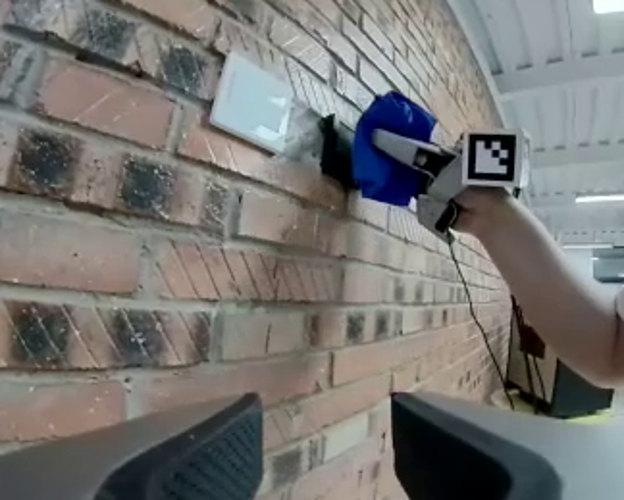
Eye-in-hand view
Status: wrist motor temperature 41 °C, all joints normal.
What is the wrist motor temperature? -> 41 °C
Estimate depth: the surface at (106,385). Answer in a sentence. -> The estimated depth of the surface at (106,385) from the camera is 7 inches.
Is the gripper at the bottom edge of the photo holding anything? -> No, its two dark jaws are open with nothing between them.
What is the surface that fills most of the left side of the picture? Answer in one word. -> Wall
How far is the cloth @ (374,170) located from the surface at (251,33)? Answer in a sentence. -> Measured in 3D, the distance from the cloth @ (374,170) to the surface at (251,33) is 9 inches.
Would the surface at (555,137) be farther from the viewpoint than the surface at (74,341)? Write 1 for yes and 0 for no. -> 1
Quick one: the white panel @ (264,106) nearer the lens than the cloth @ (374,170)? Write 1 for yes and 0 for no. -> 1
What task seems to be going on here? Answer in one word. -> Wiping
